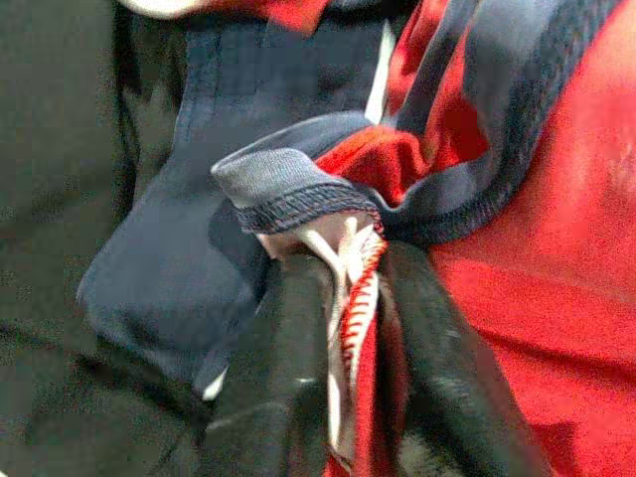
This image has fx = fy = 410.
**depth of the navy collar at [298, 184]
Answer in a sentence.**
The camera is separated from the navy collar at [298, 184] by 0.083m.

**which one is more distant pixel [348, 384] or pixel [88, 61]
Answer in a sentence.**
Comparing pixel [88, 61] and pixel [348, 384], the more distant object is pixel [88, 61].

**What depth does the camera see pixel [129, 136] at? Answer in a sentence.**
Pixel [129, 136] has a depth from the camera of 0.139m.

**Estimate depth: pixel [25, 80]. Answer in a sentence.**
Pixel [25, 80] lies at roughly 0.122m from the camera.

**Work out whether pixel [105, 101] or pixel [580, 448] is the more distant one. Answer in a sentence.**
Between pixel [105, 101] and pixel [580, 448], the object deeper in the scene is pixel [105, 101].

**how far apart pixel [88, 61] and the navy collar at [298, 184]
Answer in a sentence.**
The distance from pixel [88, 61] to the navy collar at [298, 184] is 0.098m.

